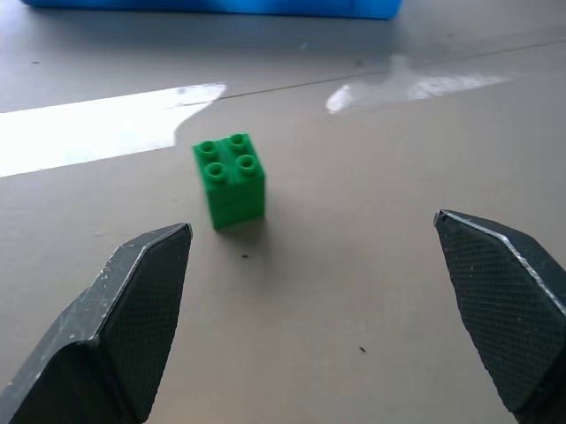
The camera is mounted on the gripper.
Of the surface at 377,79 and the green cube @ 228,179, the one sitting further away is the surface at 377,79.
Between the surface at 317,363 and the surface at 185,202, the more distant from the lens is the surface at 185,202.
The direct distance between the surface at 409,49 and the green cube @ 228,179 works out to 19.5 cm.
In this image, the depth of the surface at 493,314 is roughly 7.5 cm.
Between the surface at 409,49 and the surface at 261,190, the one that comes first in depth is the surface at 261,190.
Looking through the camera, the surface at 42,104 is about 21.0 cm away.
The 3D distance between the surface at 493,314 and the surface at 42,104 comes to 24.9 cm.
